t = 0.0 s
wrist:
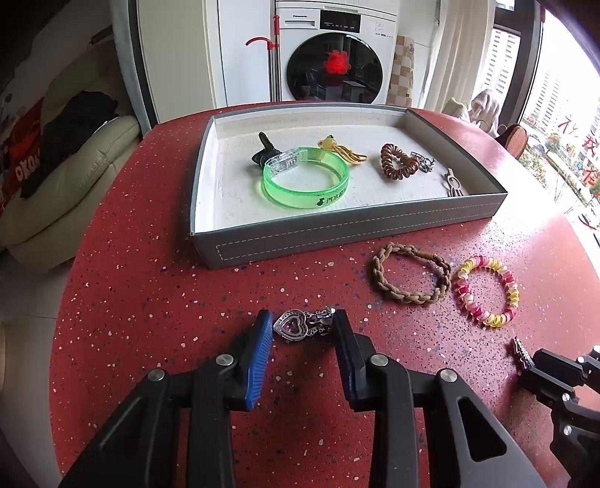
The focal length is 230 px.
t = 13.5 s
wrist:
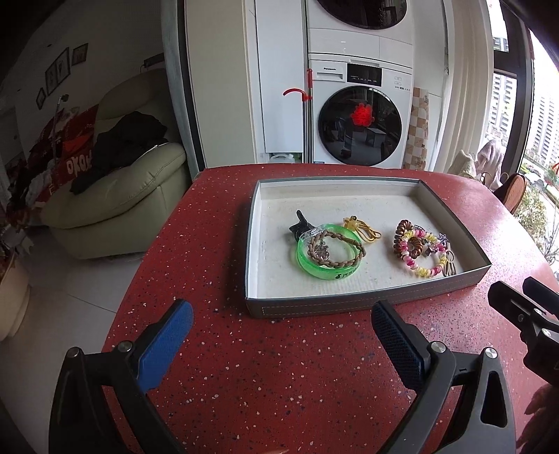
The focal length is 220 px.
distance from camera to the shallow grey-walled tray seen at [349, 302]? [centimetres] 17.7 cm
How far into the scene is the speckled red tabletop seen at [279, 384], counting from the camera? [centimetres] 14.7 cm
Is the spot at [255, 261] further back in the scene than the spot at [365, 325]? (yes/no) yes
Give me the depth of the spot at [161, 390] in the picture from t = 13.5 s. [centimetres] 13.6 cm
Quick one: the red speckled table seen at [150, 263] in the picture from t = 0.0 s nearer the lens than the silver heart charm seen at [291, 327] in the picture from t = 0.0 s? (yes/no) no
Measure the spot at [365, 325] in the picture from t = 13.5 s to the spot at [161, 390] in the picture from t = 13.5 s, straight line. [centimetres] 20.1 cm
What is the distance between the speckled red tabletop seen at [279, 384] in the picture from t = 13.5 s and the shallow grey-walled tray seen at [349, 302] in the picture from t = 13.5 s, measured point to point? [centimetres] 9.2 cm
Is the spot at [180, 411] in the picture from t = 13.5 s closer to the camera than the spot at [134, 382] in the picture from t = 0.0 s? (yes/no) no
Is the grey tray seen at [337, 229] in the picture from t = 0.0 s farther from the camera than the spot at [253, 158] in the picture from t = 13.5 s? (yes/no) no
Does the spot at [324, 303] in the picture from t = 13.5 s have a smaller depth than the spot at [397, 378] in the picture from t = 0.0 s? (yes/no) no
